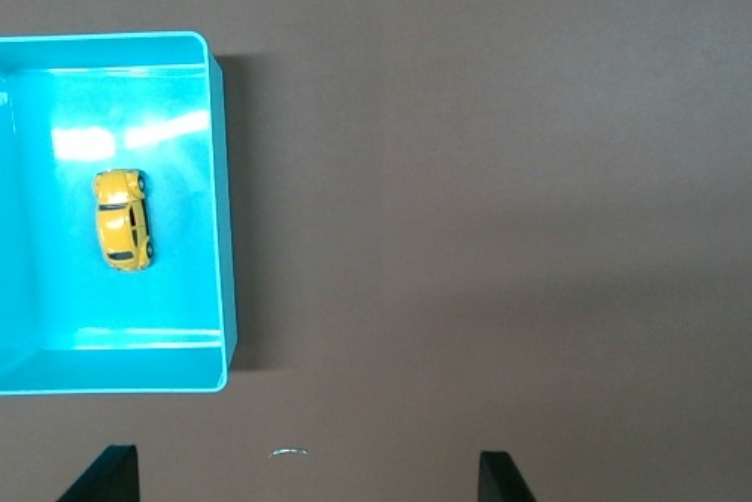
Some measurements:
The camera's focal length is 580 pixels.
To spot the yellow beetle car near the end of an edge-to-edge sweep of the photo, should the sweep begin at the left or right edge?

Right

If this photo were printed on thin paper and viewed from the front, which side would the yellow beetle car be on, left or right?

Left

